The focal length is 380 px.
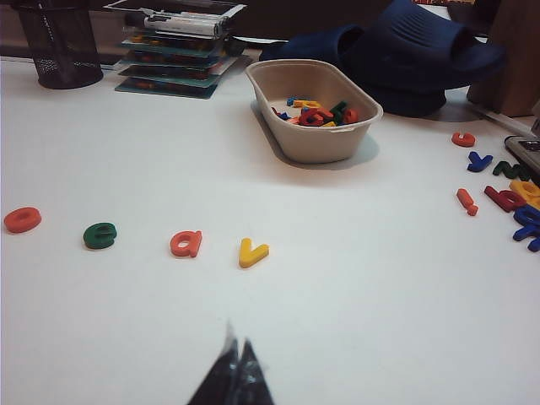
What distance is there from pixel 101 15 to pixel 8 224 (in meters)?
0.46

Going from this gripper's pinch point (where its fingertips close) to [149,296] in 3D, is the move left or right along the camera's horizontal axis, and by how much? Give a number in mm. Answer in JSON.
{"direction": "left", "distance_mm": 73}

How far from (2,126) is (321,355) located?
427mm

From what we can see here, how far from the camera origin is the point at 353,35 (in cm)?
52.7

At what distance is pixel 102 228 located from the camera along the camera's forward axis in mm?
295

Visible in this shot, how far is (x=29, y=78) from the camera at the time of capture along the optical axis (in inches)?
21.46

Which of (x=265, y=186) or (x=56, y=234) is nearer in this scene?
(x=56, y=234)

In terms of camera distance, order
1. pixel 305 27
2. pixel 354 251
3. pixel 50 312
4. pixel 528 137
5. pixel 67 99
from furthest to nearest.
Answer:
pixel 305 27, pixel 67 99, pixel 528 137, pixel 354 251, pixel 50 312

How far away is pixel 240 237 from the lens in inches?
11.80

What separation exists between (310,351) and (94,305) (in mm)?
139

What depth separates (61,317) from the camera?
237 millimetres

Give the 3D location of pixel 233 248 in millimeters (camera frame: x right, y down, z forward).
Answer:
(-31, 36, 290)

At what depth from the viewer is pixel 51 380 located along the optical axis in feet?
0.67

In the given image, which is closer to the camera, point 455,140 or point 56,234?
point 56,234

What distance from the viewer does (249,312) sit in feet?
0.81

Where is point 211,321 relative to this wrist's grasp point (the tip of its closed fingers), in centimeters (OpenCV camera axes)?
(-3.1, 3.7, 14.3)

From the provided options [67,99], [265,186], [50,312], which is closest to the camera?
[50,312]

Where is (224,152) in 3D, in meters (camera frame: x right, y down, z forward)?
(-0.052, -0.052, 0.402)

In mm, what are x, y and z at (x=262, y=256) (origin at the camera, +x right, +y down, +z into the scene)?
(-9, 41, 282)

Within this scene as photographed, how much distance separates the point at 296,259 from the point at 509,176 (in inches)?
9.63

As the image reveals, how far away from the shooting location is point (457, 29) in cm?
45.2

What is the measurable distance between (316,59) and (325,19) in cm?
16.9

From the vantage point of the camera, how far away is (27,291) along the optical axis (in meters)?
0.25

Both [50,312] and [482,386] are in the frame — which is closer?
[482,386]

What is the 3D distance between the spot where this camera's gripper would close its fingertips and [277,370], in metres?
0.13

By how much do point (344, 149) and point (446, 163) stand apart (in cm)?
11.2

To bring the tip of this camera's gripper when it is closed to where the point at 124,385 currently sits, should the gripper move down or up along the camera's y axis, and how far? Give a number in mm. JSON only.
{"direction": "down", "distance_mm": 61}
